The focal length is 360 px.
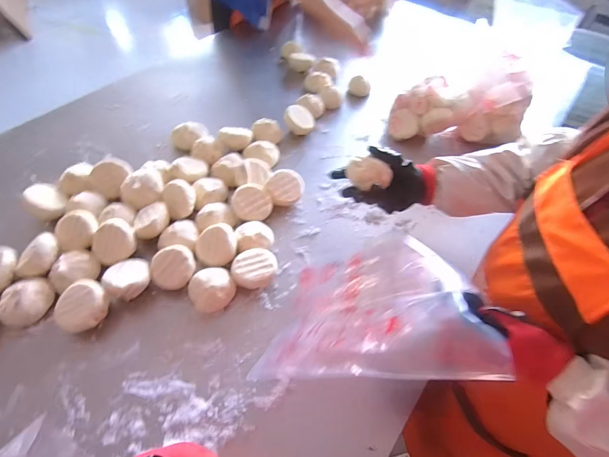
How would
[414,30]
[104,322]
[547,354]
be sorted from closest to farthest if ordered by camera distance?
[547,354] < [104,322] < [414,30]

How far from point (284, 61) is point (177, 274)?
2.731 feet

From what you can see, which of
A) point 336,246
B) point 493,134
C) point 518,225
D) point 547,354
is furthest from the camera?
point 493,134

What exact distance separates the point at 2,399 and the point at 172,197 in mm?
401

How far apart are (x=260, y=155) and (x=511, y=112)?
2.019ft

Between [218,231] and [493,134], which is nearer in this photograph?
[218,231]

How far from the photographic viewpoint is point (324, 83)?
3.330 ft

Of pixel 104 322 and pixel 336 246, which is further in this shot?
pixel 336 246

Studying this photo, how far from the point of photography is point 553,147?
55.1 centimetres

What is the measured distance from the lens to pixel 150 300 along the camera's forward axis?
64.3 centimetres

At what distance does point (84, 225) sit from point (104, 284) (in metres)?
0.14

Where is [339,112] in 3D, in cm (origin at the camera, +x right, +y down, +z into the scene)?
(10.0, -32.8, 101.8)

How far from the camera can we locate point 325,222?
755 mm

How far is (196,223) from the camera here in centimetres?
71.8

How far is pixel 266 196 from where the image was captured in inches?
28.99

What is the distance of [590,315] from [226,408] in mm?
475

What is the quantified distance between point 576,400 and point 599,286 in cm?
11.4

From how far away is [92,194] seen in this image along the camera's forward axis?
732 mm

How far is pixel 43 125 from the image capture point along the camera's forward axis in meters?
0.86

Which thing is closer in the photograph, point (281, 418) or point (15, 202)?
point (281, 418)

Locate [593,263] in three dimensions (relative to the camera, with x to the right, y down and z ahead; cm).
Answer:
(29.4, 3.5, 36.8)

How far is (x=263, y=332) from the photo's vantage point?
0.60 meters

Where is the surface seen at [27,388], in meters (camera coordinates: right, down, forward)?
(-0.412, 0.237, 0.536)
